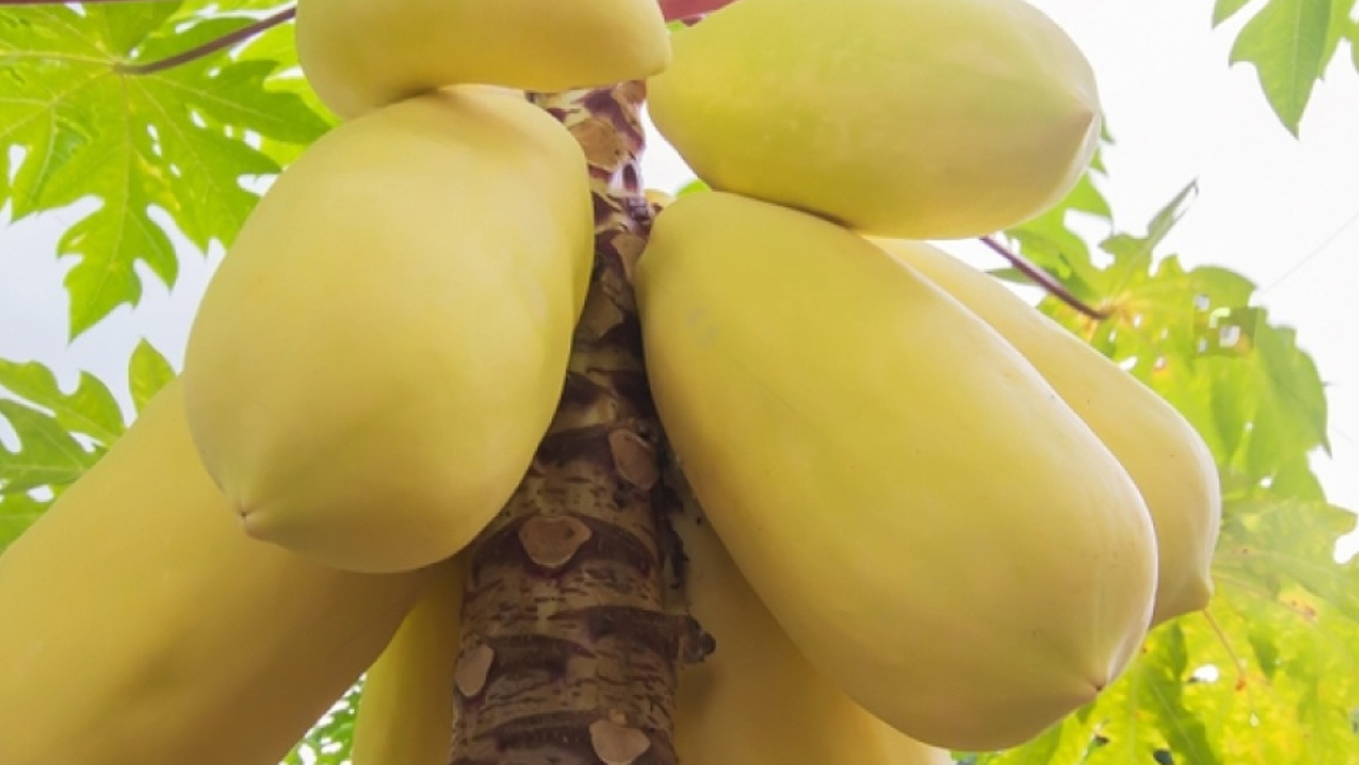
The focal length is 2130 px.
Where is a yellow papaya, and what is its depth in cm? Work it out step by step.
Pixel: (890, 472)
Endpoints: (663, 213), (1089, 695)
Size in pixels = √((1089 − 663)² + (695 − 213)²) = 643 px
Physical size ≈ 25.0 cm
Depth = focal length × physical size ÷ size in pixels = 2130 × 25.0 ÷ 643 = 82.8 cm
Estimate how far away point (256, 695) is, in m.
0.900
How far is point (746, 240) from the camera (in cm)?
91.8
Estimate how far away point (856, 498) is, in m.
0.821
